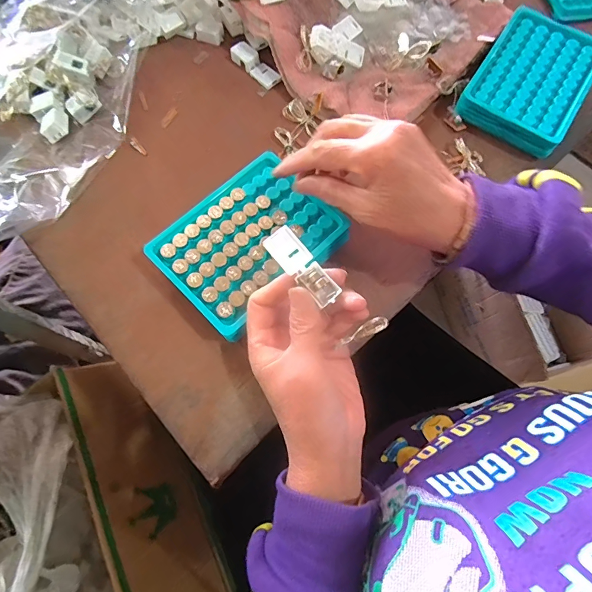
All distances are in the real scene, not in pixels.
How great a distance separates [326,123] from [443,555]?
259mm

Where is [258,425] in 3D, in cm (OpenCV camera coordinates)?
(-2.7, 9.3, 27.8)

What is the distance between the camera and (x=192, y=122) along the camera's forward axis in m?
0.364

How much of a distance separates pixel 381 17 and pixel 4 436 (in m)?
0.579

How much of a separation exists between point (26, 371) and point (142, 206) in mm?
553

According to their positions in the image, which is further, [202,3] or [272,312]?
[202,3]

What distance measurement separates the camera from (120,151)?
0.349 meters

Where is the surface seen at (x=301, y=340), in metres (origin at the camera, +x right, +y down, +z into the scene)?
(0.003, 0.027, 0.238)

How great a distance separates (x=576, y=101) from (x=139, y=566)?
0.669 m

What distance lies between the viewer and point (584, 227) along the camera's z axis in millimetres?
244

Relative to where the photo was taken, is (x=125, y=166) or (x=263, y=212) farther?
(x=125, y=166)

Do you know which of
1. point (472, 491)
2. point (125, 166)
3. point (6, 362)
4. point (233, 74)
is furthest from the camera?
point (6, 362)

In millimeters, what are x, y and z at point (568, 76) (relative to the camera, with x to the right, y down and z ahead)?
(254, -205, 364)

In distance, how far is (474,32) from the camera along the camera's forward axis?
0.403 metres

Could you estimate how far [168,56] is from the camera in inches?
15.47

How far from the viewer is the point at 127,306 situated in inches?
12.00

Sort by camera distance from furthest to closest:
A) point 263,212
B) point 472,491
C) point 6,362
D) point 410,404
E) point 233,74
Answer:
point 6,362 → point 410,404 → point 233,74 → point 263,212 → point 472,491

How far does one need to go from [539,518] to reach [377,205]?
0.622 ft

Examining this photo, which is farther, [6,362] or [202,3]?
[6,362]

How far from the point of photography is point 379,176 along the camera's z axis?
24.1 centimetres

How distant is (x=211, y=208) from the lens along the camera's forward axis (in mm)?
301

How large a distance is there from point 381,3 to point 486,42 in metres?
0.113

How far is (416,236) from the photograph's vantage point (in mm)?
256
